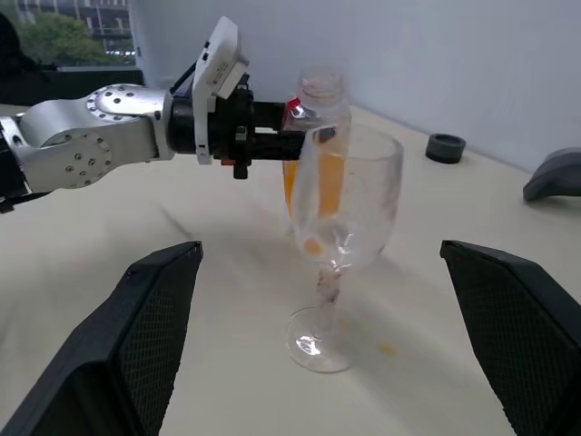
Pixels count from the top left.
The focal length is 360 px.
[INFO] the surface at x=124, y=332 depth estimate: 5.9 cm
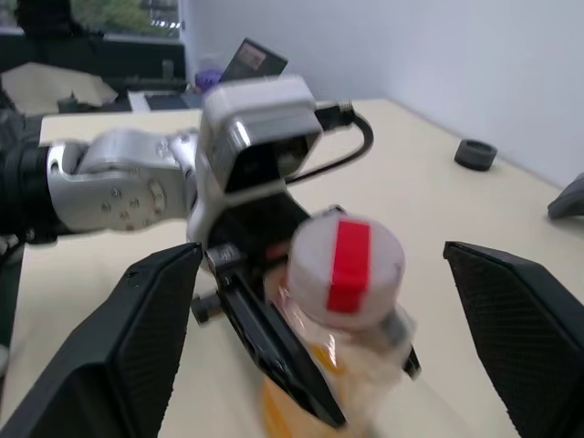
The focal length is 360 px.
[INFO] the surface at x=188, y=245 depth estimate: 9.7 cm
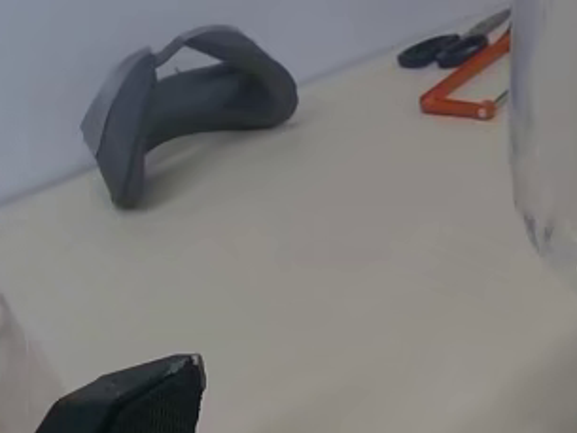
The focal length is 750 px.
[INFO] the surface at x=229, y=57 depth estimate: 60.5 cm
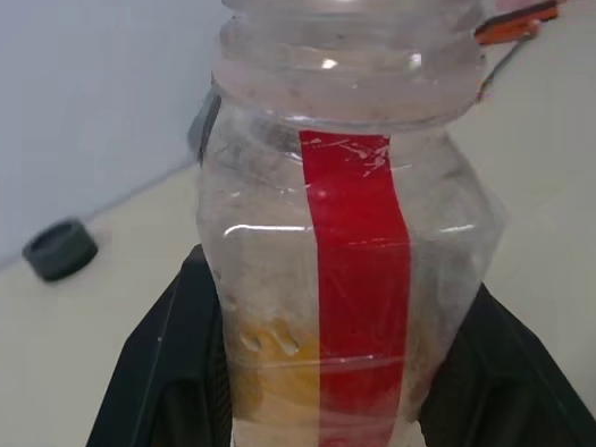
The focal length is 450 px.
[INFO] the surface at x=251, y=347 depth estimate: 6.5 cm
